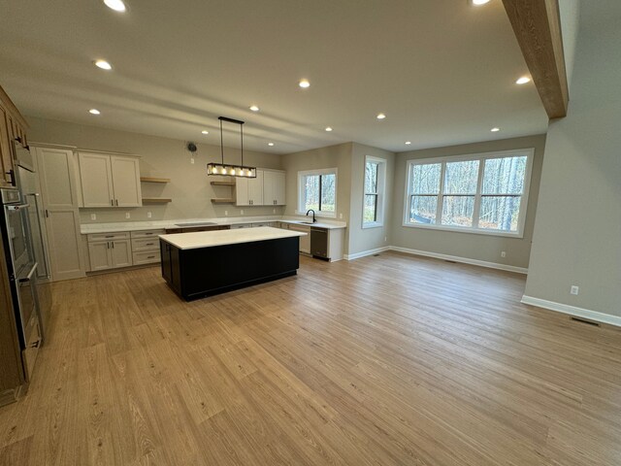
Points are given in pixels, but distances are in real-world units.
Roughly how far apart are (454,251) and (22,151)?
7533mm

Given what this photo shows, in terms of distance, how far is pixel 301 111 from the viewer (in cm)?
366

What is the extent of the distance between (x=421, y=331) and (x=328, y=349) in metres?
1.13

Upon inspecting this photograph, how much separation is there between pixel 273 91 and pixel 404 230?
5.26 meters

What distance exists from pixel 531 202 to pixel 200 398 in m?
6.34

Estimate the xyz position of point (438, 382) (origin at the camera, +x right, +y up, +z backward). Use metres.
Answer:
(1.05, -1.23, -2.05)

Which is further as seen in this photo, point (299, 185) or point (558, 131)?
point (299, 185)

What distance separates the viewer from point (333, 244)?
5809mm

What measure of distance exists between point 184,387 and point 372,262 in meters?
4.61

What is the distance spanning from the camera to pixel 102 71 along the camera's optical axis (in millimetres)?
2553

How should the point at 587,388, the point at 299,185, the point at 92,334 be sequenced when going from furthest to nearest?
the point at 299,185, the point at 92,334, the point at 587,388

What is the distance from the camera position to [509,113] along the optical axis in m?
3.62

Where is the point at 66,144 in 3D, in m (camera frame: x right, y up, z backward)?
(-4.31, 1.57, -4.39)

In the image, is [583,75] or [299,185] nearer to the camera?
[583,75]

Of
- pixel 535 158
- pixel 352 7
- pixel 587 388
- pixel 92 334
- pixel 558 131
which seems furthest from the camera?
pixel 535 158

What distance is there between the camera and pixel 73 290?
150 inches

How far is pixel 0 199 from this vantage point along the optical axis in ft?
5.68

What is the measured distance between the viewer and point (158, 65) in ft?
7.98

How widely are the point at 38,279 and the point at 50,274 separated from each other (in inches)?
83.3

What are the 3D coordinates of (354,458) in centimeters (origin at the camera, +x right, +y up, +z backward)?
(25, -130, -143)

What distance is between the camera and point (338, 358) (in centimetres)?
232

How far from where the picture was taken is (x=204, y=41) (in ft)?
6.73

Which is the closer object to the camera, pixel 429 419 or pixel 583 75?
pixel 429 419
